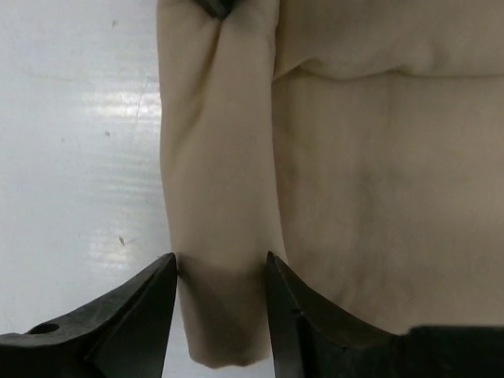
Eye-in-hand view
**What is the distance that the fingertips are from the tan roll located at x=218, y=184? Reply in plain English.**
About 0.035m from the tan roll located at x=218, y=184.

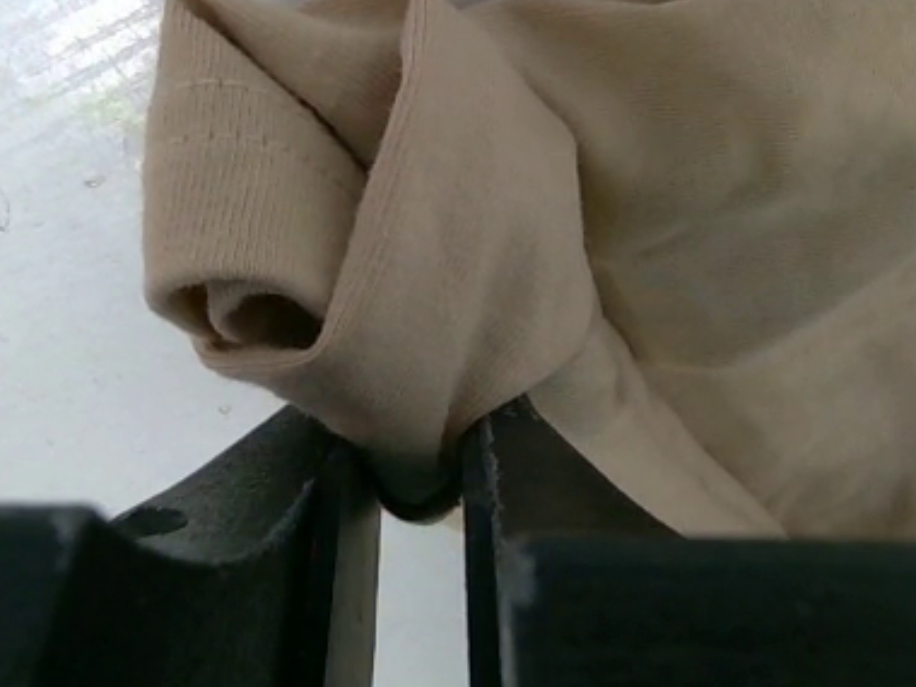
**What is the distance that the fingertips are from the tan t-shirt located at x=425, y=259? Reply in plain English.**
About 0.042m from the tan t-shirt located at x=425, y=259.

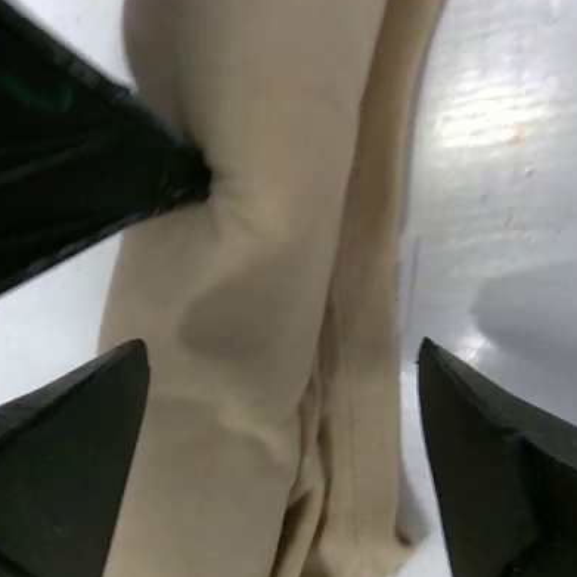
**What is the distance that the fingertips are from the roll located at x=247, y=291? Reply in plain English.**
About 0.022m from the roll located at x=247, y=291.

